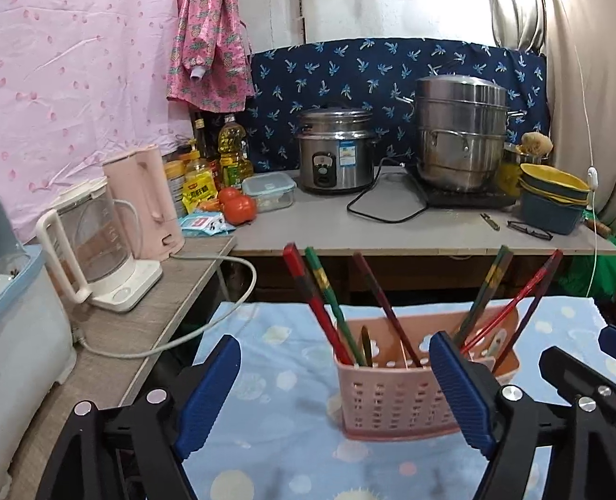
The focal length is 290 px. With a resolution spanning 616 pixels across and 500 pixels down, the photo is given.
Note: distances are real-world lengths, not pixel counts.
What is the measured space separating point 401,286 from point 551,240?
44.1 centimetres

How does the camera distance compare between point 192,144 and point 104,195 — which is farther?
point 192,144

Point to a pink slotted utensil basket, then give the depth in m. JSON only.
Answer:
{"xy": [398, 398], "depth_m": 0.228}

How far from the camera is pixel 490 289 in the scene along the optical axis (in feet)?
0.743

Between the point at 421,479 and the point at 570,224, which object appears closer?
the point at 421,479

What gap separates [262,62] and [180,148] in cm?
45.2

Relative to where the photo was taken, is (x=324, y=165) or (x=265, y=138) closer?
(x=324, y=165)

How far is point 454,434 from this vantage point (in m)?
0.258

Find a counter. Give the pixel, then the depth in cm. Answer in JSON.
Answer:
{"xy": [427, 234], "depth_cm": 62.6}

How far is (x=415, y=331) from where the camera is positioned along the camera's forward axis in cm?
26.5

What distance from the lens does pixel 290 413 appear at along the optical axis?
326 millimetres

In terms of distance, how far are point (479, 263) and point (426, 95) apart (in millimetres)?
486

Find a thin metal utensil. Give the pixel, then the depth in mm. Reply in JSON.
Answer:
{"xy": [365, 342], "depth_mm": 268}

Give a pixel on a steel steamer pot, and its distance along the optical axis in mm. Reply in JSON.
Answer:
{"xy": [462, 135], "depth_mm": 622}

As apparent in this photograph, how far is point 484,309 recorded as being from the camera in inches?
9.11

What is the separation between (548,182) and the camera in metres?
0.516

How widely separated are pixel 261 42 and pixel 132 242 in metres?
0.978

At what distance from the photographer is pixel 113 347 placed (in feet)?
1.191

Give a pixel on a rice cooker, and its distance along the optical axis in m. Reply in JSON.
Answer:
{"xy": [335, 149], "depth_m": 0.799}

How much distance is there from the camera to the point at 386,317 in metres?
0.261

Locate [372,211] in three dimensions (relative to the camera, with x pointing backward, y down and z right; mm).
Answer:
(-755, -103, 170)

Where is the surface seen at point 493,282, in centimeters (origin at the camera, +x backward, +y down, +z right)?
(-22.4, 2.9, 16.8)

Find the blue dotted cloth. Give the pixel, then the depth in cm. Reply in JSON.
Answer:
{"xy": [285, 492], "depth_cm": 23.1}
